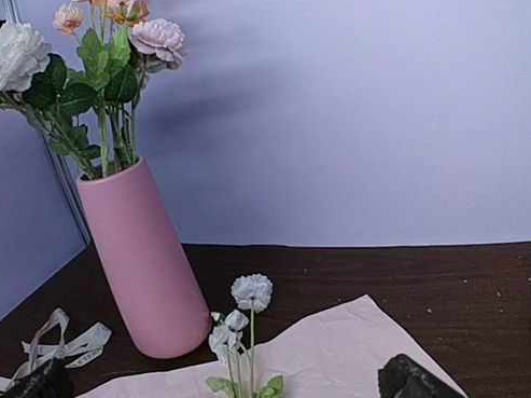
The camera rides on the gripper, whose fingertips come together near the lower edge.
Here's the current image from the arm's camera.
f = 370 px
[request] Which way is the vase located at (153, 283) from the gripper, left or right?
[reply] left
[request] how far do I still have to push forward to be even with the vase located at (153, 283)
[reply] 0.283 metres
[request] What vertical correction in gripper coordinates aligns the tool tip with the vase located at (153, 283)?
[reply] down by 0.189 metres
